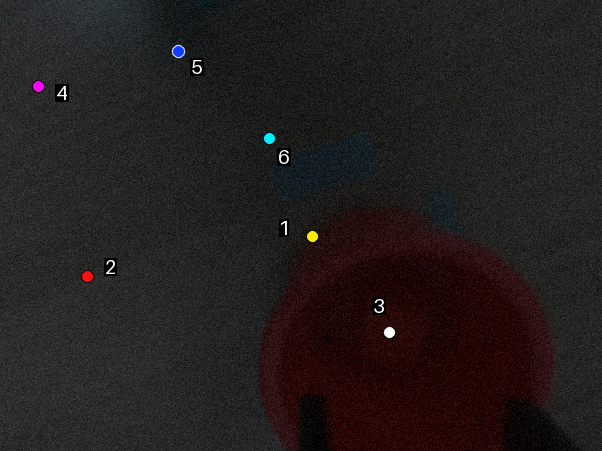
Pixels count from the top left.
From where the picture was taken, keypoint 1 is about 0.247 meters away.
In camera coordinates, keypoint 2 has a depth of 0.255 meters.
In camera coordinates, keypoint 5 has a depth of 0.229 meters.
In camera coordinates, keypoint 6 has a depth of 0.240 meters.
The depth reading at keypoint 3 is 0.259 meters.
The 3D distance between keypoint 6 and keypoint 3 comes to 0.102 meters.
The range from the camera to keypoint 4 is 0.232 meters.
